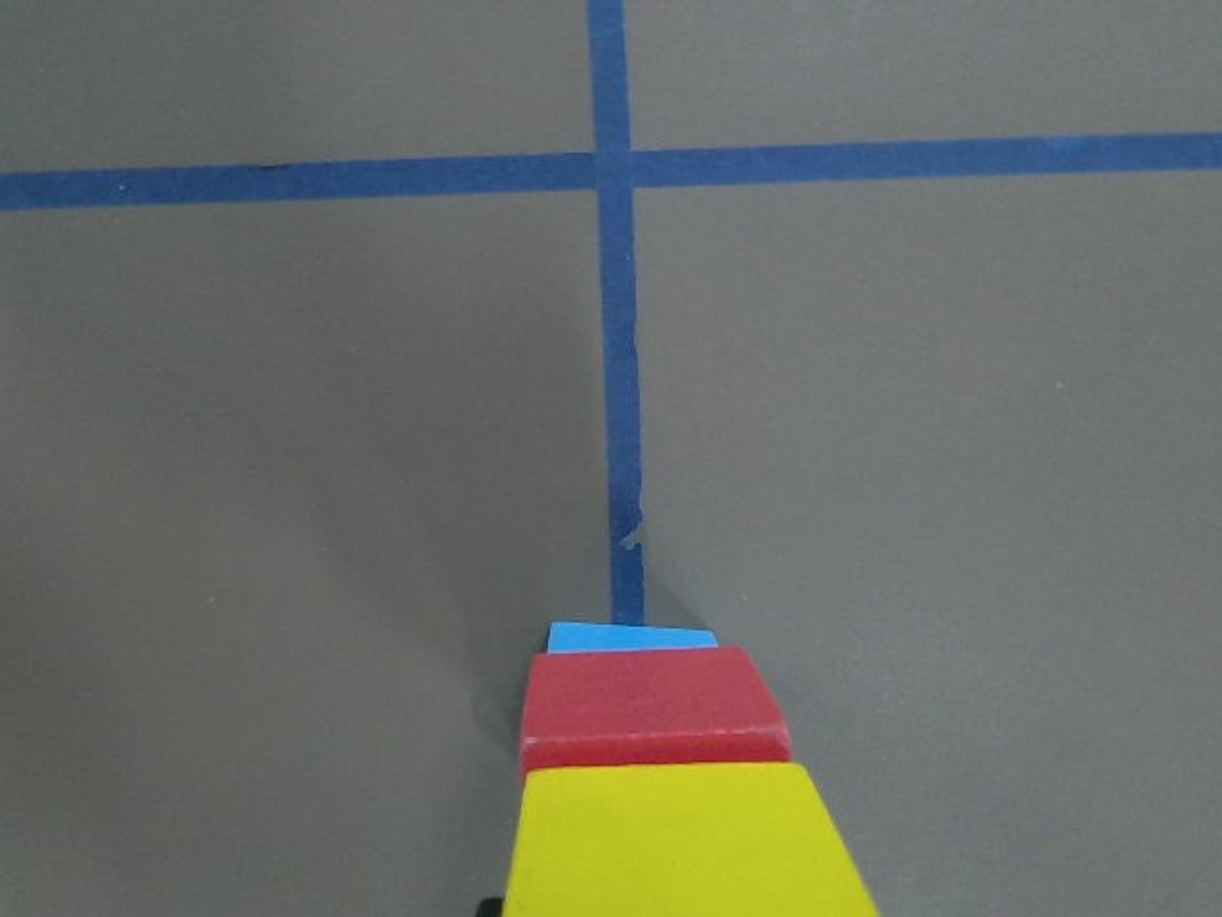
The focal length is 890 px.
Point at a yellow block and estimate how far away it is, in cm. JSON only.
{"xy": [642, 839], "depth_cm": 13.8}
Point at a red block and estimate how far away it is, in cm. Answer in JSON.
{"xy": [655, 705], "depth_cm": 18.1}
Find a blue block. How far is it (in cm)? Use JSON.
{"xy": [569, 635], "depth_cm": 25.5}
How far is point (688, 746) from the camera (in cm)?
16.8
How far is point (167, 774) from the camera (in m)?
0.265
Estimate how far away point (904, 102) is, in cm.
24.4
